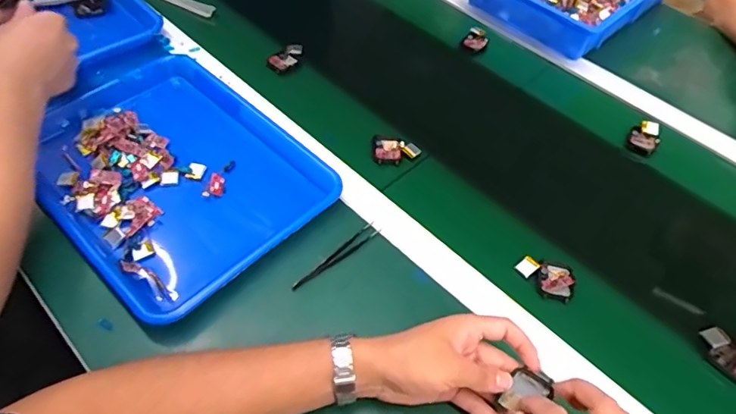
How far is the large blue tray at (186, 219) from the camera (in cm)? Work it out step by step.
Opposite edges: (54, 104), (215, 291)
True size parallel to the image plane ≈ 28.7 cm
Size in the image = sqrt((215 - 54)^2 + (291 - 104)^2) = 247 px
Focal length ≈ 500 px
Distance from the camera = focal length * true size / size in the image = 500 * 28.7 / 247 = 58.1 cm
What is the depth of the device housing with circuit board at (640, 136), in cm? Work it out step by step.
Opposite edges: (645, 119), (645, 157)
True size parallel to the image plane ≈ 5.1 cm
Size in the image = 157 - 119 = 38 px
Distance from the camera = focal length * true size / size in the image = 500 * 5.1 / 38 = 67.1 cm
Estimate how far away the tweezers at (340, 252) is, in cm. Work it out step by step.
Opposite edges: (294, 290), (374, 227)
True size parallel to the image plane ≈ 10.8 cm
Size in the image = sqrt((374 - 294)^2 + (290 - 227)^2) = 102 px
Distance from the camera = focal length * true size / size in the image = 500 * 10.8 / 102 = 52.9 cm
